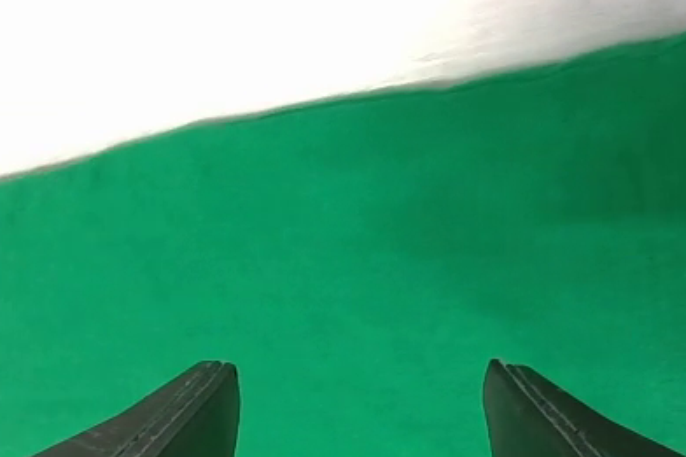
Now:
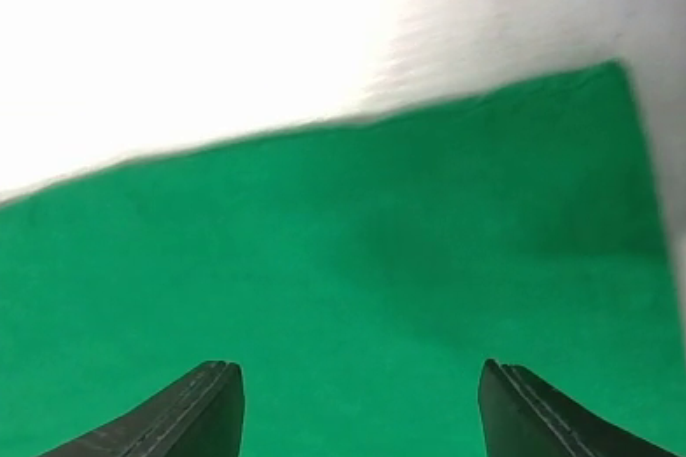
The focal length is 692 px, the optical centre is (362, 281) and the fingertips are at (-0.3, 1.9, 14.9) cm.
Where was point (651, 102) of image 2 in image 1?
out of view
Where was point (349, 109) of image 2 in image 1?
[423, 74]
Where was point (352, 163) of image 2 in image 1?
[423, 129]
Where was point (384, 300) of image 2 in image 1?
[439, 268]
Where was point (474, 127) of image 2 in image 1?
[553, 93]
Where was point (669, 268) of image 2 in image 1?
out of view
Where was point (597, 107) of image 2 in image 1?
[677, 75]
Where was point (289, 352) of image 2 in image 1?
[338, 321]
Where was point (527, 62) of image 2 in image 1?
[610, 29]
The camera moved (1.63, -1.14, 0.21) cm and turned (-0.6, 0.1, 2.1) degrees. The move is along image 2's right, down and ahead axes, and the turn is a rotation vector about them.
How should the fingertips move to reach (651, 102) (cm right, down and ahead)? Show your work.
In image 1: out of view, so can't triangulate
Depth by eye ≈ 14.1 cm
Right of the camera = (x - centre x) · depth / focal length = (651 - 362) · 14.1 / 692 = 5.9 cm
Down from the camera = (y - centre y) · depth / focal length = (102 - 281) · 14.1 / 692 = -3.6 cm
Offset = (right, down, depth) - fingertips = (5.9, -3.6, 14.1) - (-0.3, 1.9, 14.9) = (6.2, -5.5, -0.8) cm
Between the fingers? no
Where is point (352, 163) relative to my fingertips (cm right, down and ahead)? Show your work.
In image 1: (423, 129)
Lens distortion: small
Without the rotation = (423, 129) rotated by (0.6, -0.1, -2.1) degrees = (416, 119)
Shift in x = 416 - 352 = 64 px
Pixels from centre = 416 - 362 = 54 px
Depth = (focal length · move right - pixels from centre · move ahead) / shift = (692 · 1.63 - 54 · 0.21) / 64 = (1127.96 - 11.34) / 64 = 1116.62 / 64 = 17.4 cm
Right of the camera = (x - centre x) · depth / focal length = (352 - 362) · 17.4 / 692 = -0.3 cm
Down from the camera = (y - centre y) · depth / focal length = (163 - 281) · 17.4 / 692 = -3.0 cm
Offset = (right, down, depth) - fingertips = (-0.3, -3.0, 17.4) - (-0.3, 1.9, 14.9) = (0.0, -4.9, 2.5) cm
Between the fingers? no
